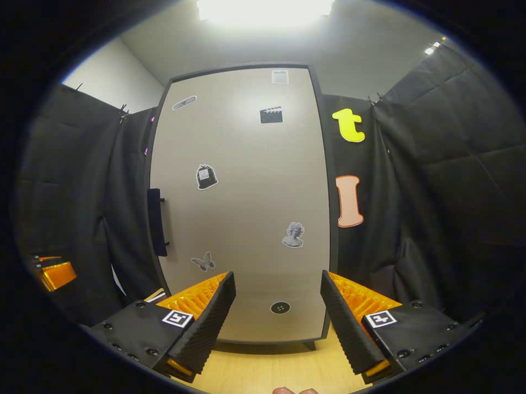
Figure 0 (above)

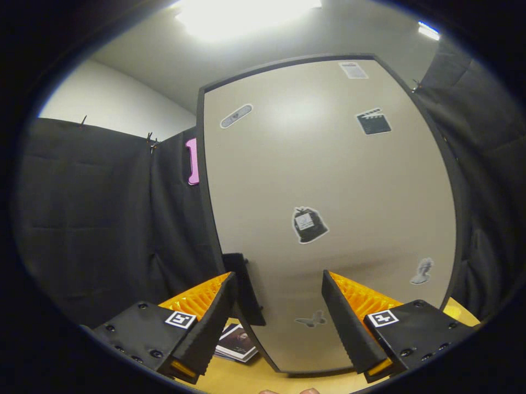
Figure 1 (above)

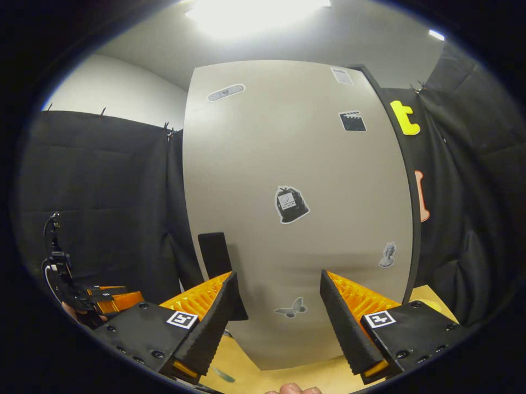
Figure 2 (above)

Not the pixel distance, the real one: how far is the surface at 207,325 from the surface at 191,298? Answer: 0.035 meters
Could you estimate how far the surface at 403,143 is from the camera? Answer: 0.220 meters
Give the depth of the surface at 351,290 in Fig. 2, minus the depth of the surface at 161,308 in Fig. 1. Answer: 0.030 meters
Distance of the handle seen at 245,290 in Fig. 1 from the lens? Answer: 0.205 meters
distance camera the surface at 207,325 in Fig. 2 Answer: 0.067 meters
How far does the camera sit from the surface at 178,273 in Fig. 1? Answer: 0.776 meters
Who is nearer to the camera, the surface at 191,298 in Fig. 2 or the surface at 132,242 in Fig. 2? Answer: the surface at 191,298 in Fig. 2
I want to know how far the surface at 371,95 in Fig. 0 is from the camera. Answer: 0.712 meters
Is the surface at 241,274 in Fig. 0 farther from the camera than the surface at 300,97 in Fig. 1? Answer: yes
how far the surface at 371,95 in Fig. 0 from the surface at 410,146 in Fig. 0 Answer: 0.494 meters
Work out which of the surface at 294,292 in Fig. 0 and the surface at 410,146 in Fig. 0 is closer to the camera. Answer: the surface at 294,292 in Fig. 0
